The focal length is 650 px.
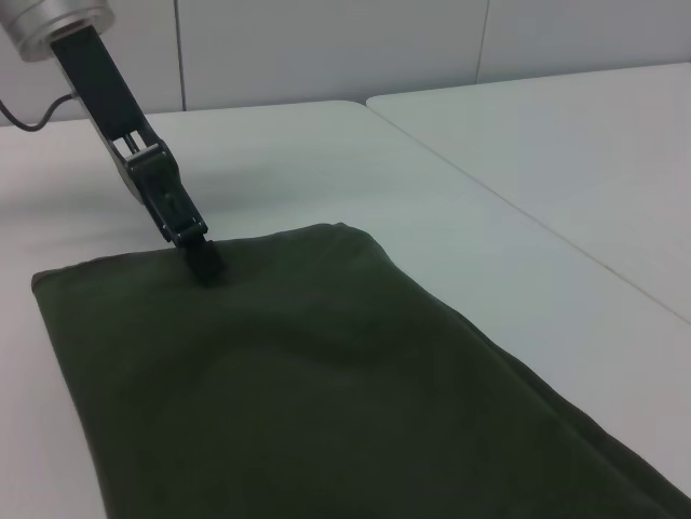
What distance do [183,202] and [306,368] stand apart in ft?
0.496

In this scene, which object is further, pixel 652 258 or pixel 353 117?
pixel 353 117

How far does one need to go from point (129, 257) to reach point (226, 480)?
0.213 m

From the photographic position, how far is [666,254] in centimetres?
49.3

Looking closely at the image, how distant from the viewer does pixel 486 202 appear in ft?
1.851

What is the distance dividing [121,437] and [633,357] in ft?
0.929

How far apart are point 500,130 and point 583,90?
21.8 cm

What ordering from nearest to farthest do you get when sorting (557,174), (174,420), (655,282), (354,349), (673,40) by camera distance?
(174,420), (354,349), (655,282), (557,174), (673,40)

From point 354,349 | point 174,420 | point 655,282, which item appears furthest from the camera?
point 655,282

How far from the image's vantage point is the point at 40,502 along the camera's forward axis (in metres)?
0.284

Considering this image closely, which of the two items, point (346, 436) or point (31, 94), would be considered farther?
point (31, 94)

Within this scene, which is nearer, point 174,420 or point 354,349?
point 174,420

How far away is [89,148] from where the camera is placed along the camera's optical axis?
61.4 centimetres

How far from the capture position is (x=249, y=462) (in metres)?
0.298

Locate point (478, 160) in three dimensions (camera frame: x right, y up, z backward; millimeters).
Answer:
(124, 99, -642)

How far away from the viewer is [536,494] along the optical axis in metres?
0.292

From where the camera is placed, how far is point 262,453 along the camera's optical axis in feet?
0.993

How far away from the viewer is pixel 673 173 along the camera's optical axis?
633 mm

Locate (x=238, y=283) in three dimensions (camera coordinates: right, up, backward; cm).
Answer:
(-7.3, -1.4, -41.9)

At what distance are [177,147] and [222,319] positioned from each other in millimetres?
302

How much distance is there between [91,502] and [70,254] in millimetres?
219

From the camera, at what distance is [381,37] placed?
78.6 centimetres

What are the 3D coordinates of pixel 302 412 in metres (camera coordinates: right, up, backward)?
(-0.024, -0.074, -0.323)
